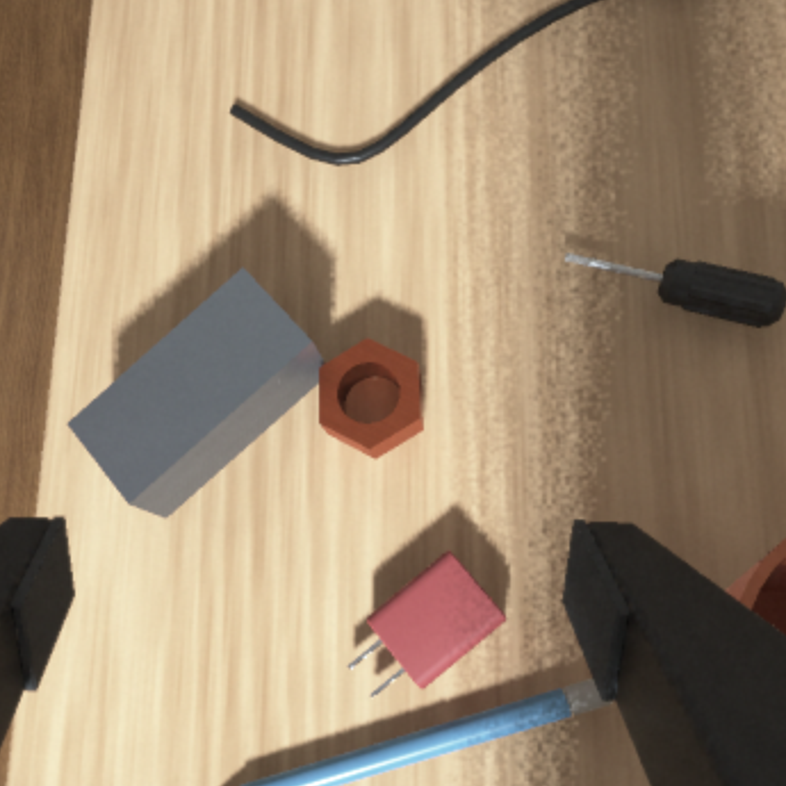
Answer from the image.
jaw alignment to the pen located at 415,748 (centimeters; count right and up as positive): +4, -17
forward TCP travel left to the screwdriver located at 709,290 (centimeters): 21
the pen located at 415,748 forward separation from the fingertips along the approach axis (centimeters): 13
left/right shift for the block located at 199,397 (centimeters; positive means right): -4
